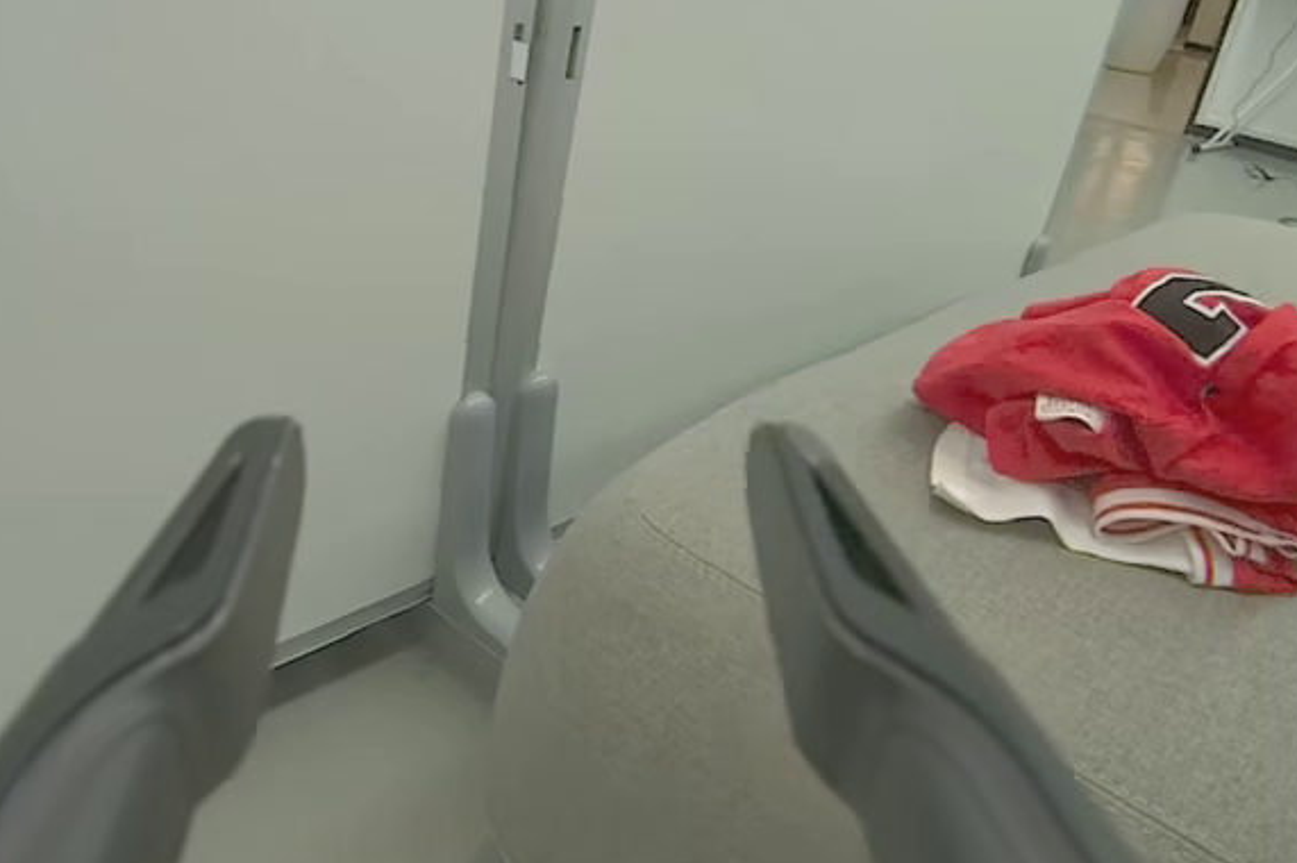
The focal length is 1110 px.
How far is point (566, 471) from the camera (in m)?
0.930
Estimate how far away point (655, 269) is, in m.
0.901
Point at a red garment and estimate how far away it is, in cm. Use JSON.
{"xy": [1214, 384], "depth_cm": 44.5}
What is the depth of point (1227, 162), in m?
3.615
